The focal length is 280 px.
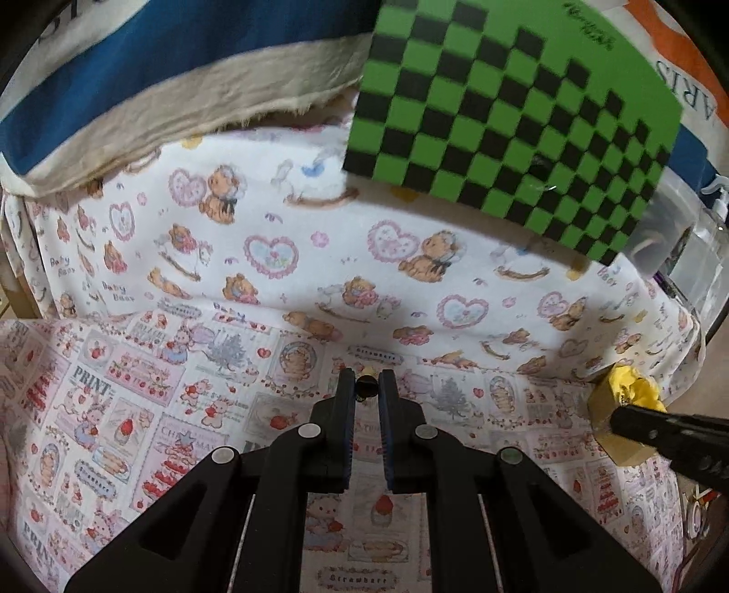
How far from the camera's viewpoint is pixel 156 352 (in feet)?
0.567

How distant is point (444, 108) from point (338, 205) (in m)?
0.075

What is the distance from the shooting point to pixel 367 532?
0.391ft

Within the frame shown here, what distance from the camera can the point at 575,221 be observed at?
0.368 ft

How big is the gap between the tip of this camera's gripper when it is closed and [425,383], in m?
0.097

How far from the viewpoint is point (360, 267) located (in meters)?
0.167

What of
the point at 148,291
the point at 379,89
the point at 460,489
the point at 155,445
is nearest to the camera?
the point at 460,489

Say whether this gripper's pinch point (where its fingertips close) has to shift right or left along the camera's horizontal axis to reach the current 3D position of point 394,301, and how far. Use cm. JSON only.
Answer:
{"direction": "right", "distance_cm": 2.1}

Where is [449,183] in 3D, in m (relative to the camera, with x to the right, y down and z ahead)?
(0.038, -0.053, 0.111)

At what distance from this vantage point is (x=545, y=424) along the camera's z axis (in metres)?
0.195

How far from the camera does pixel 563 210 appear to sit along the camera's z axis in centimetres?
10.9

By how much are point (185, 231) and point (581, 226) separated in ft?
0.797

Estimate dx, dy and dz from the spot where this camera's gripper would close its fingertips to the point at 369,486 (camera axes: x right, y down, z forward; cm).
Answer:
(0.4, 7.3, 1.0)

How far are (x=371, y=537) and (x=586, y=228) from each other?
0.209 m

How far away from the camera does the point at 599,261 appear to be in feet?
0.412

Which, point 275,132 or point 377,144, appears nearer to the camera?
point 377,144

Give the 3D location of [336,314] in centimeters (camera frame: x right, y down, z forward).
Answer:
(-1.9, 0.7, 19.5)

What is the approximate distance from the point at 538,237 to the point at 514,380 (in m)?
0.143

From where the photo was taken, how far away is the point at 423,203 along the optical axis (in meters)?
0.139

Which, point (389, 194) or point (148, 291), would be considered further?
point (148, 291)

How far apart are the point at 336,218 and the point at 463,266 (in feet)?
0.265

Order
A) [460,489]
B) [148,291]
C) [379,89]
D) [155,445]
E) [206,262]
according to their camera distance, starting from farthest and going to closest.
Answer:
[148,291] > [206,262] > [155,445] > [379,89] > [460,489]

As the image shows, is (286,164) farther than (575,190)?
Yes

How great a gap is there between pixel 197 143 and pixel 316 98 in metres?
0.083

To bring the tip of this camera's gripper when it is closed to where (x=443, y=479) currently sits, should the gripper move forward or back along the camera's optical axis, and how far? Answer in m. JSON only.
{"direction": "back", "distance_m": 0.072}

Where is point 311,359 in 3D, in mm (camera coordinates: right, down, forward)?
(-38, 41, 203)

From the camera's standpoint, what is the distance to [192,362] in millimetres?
175
